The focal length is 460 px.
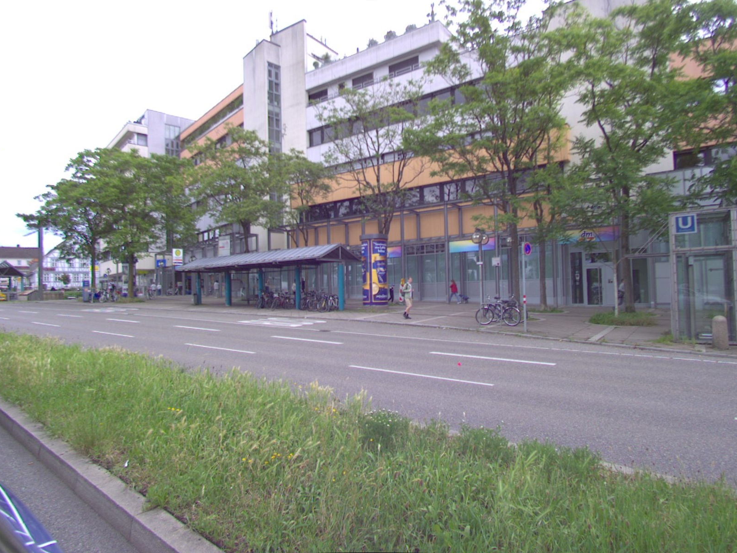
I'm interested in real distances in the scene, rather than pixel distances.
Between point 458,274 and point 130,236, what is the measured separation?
27.0m

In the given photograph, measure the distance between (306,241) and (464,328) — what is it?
1839cm

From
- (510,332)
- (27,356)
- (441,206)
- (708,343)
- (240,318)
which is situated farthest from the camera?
(441,206)

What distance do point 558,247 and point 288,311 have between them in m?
16.8

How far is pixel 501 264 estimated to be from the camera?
2723cm

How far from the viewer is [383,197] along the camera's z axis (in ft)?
96.3

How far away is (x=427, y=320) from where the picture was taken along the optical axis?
20.3m

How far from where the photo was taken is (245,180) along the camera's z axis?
33104 millimetres

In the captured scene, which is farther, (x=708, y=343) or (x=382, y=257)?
(x=382, y=257)

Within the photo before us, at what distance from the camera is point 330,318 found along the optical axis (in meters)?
22.6

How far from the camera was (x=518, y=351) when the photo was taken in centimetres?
1180

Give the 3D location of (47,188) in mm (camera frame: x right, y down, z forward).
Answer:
(-27066, -7204, 39116)

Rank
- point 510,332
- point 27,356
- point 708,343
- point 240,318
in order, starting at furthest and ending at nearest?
point 240,318 → point 510,332 → point 708,343 → point 27,356

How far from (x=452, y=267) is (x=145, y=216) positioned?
26.9 meters

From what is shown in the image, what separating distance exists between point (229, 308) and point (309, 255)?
27.0 feet

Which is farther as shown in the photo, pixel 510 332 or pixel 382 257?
pixel 382 257

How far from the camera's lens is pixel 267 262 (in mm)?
26750

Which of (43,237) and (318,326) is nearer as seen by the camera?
(318,326)

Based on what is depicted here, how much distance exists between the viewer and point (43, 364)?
21.0 ft

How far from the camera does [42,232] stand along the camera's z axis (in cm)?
4641

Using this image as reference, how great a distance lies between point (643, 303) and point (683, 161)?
36.1 feet

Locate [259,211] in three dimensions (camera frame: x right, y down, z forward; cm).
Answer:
(-687, -396, 2902)

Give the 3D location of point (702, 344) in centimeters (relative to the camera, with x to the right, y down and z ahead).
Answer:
(863, 170, 1176)
